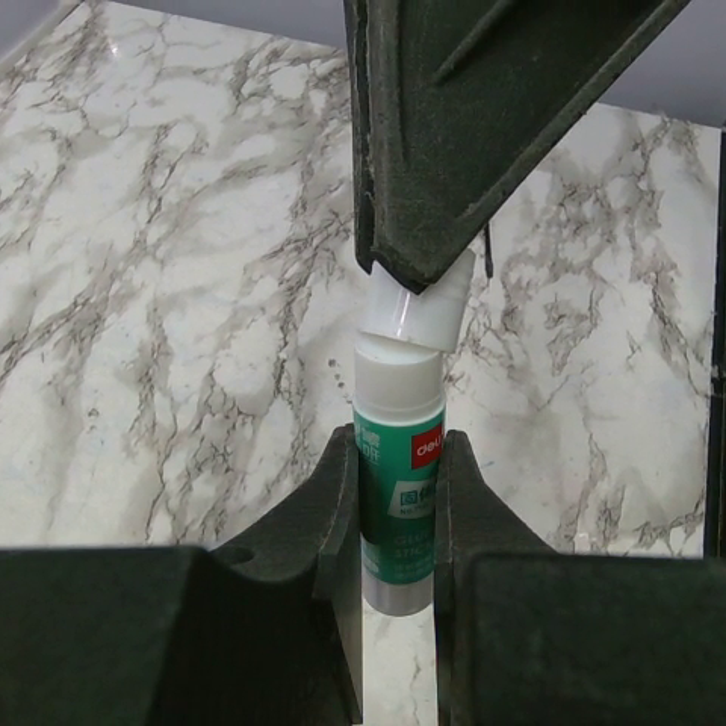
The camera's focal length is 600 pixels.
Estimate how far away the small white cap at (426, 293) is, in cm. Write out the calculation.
True span ~ 1.9 cm
Endpoints: (371, 281), (465, 303)
Span in the image = sqrt((465 - 371)**2 + (303 - 281)**2) = 97 px
Distance = focal length * true span / span in the image = 600 * 1.9 / 97 = 11.8 cm
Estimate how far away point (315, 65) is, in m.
0.617
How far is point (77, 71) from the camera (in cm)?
59.6
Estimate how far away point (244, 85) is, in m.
0.595
